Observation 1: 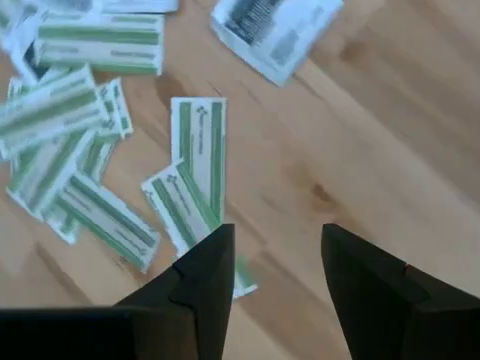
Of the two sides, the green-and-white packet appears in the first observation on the left.
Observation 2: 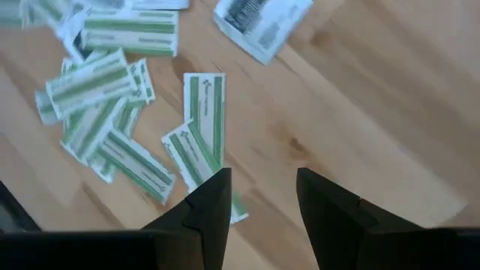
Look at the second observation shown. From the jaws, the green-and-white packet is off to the left as seen in the photo.
